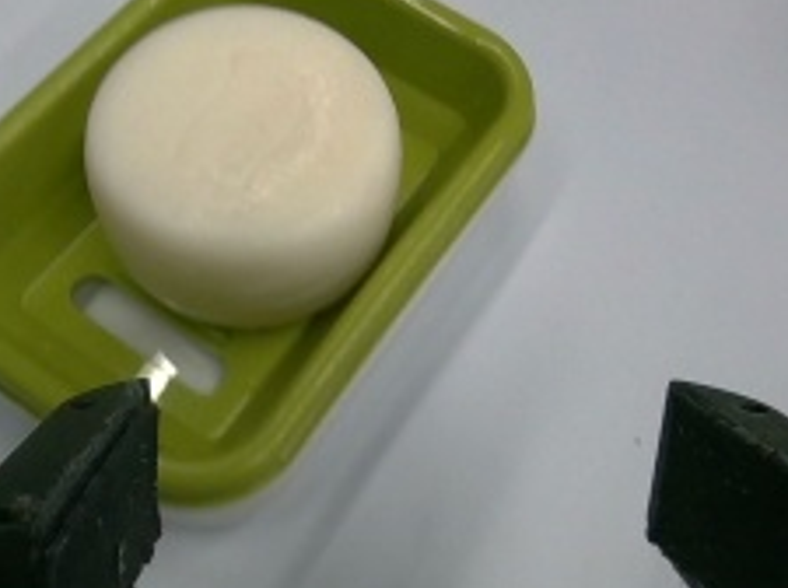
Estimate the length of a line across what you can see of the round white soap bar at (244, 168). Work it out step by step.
Physical size ≈ 6.3 cm
Edge pixels: (89, 168), (401, 168)
Apparent size = 401 - 89 = 312 px
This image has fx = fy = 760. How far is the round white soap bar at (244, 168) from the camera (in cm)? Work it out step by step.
Depth = focal length * physical size / apparent size = 760 * 6.3 / 312 = 15.3 cm
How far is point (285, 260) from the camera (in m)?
0.151
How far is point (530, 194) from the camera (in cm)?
20.8
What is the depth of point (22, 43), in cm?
21.6
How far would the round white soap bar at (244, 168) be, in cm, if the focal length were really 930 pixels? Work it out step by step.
Depth = focal length * physical size / apparent size = 930 * 6.3 / 312 = 18.8 cm
